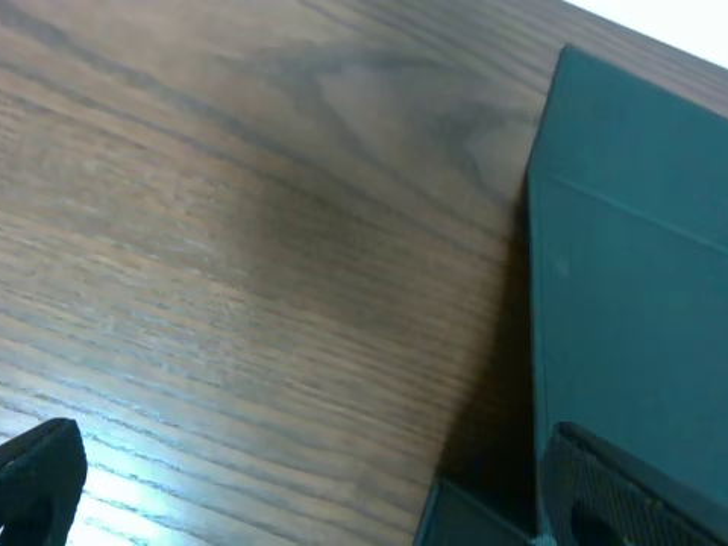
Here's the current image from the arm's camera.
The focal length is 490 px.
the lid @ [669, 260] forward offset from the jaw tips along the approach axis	6.9 inches
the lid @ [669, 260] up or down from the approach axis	Down
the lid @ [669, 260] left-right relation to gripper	Right
